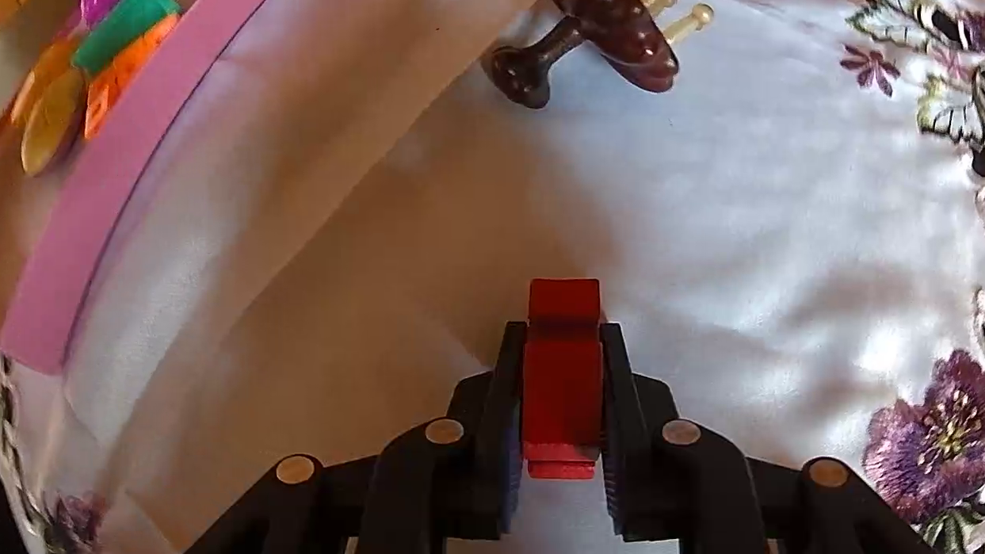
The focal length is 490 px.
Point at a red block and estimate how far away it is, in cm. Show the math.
Location: (563, 370)
Edges: (523, 379), (603, 379)
Apparent size = 603 − 523 = 80 px
Physical size ≈ 1.6 cm
Depth = focal length × physical size ÷ apparent size = 490 × 1.6 ÷ 80 = 9.8 cm
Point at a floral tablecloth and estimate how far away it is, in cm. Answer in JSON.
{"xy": [734, 212], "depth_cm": 14.1}
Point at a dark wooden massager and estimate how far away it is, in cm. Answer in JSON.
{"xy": [599, 13], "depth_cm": 12.4}
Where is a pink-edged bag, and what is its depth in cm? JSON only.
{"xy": [179, 77], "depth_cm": 15.2}
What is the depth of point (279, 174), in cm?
14.3
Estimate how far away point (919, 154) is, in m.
0.152
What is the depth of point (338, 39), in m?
0.176
